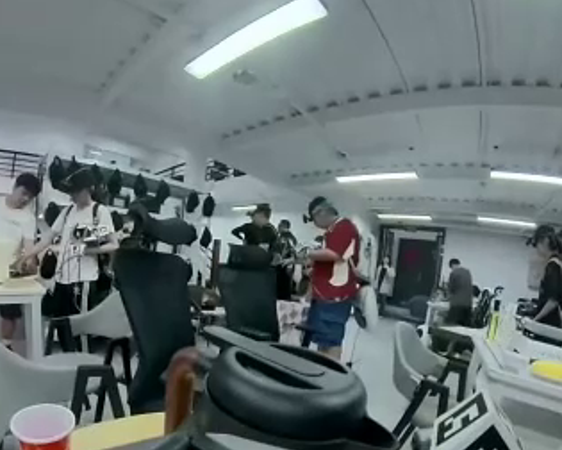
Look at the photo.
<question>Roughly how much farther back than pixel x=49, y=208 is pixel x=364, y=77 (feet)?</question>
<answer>Close to 3.6 feet.</answer>
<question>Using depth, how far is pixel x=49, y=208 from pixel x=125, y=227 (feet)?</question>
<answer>My estimate is 2.5 feet.</answer>
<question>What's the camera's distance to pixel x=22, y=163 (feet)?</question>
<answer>Maybe 17.8 feet.</answer>
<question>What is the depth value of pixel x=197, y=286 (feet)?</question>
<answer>I'd say 10.5 feet.</answer>
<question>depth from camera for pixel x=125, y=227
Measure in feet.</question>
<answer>That's 7.8 feet.</answer>
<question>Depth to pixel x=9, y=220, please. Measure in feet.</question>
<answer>I'd say 4.8 feet.</answer>
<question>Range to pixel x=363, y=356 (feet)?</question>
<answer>About 11.0 feet from the camera.</answer>
